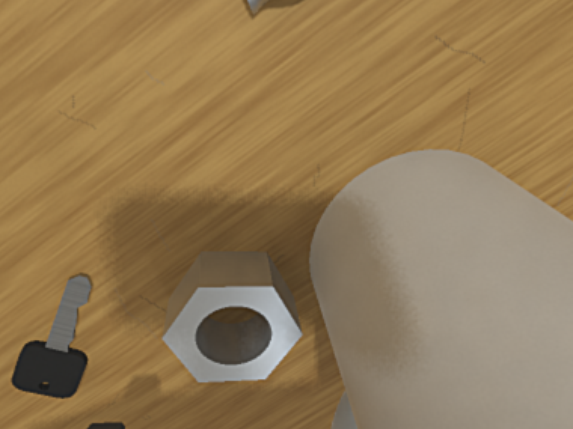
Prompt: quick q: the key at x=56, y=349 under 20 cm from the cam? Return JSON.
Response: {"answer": true}

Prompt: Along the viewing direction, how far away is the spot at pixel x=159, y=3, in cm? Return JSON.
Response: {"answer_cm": 11.6}

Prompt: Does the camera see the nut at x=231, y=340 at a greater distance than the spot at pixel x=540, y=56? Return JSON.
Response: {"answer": true}

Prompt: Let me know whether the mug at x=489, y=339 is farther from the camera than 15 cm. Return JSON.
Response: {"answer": false}

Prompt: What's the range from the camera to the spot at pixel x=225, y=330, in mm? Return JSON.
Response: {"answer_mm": 163}

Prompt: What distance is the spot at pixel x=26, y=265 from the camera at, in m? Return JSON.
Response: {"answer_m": 0.145}

